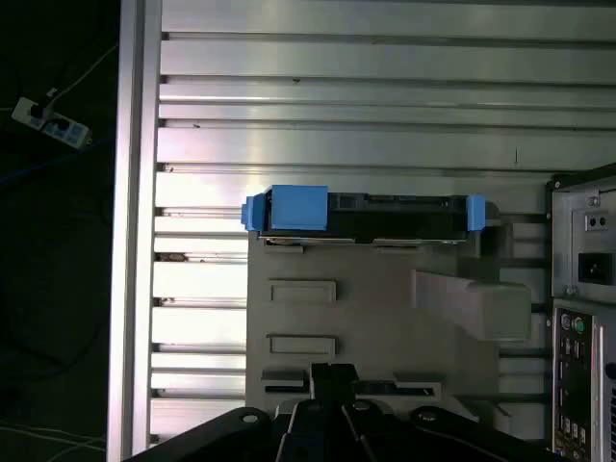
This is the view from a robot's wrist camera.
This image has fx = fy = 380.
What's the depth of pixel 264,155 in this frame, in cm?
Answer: approximately 34.0 centimeters
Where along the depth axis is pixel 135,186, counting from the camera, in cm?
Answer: approximately 34.2 centimeters
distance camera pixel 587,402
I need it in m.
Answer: approximately 0.284 meters
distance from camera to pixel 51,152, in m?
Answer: approximately 1.150 meters
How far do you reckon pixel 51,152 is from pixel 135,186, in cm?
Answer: approximately 103.9 centimeters
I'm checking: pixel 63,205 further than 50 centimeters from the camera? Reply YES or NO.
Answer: YES
